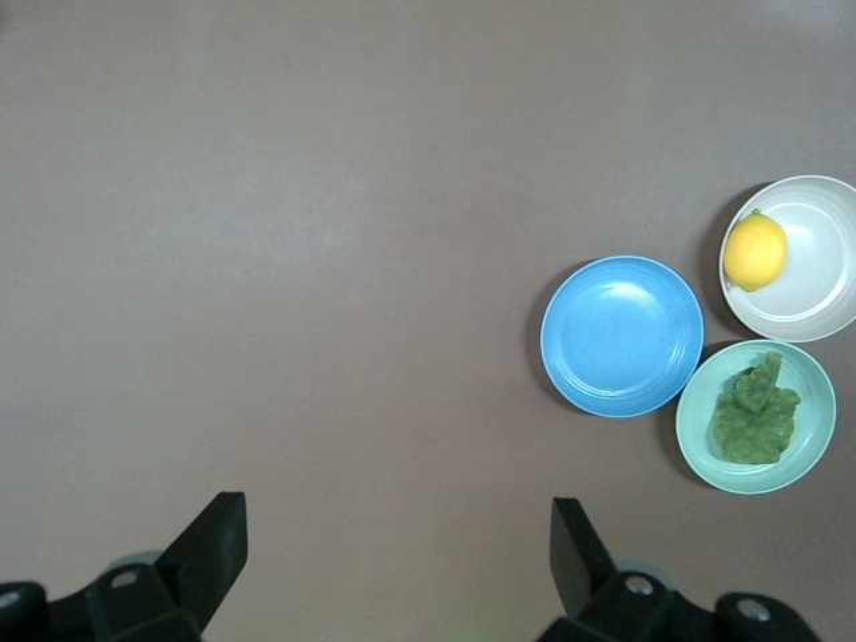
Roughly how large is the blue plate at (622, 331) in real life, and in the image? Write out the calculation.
True span ≈ 19.4 cm
Edges: (541, 336), (702, 336)
Span in the image = 702 - 541 = 161 px
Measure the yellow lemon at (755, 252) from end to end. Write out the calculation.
True span ≈ 6.9 cm
Edges: (733, 230), (777, 274)
Span in the image = √((777 - 733)² + (274 - 230)²) = 62 px
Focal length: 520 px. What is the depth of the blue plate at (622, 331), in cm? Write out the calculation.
Distance from the camera = focal length · true span / span in the image = 520 · 19.4 / 161 = 62.7 cm
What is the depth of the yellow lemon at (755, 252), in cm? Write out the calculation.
Distance from the camera = focal length · true span / span in the image = 520 · 6.9 / 62 = 57.9 cm
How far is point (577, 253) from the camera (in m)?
0.634
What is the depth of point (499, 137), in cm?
61.7
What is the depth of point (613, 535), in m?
0.672
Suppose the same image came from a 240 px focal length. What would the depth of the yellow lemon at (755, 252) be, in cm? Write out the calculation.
Distance from the camera = focal length · true span / span in the image = 240 · 6.9 / 62 = 26.7 cm
